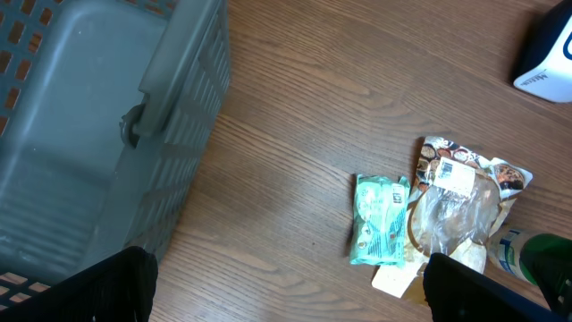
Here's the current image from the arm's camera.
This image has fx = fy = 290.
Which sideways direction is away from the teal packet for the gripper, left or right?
left
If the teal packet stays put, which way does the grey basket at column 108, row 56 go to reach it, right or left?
right
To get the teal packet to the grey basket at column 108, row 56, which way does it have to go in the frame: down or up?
up
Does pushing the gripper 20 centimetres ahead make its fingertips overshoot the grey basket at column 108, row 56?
Nope
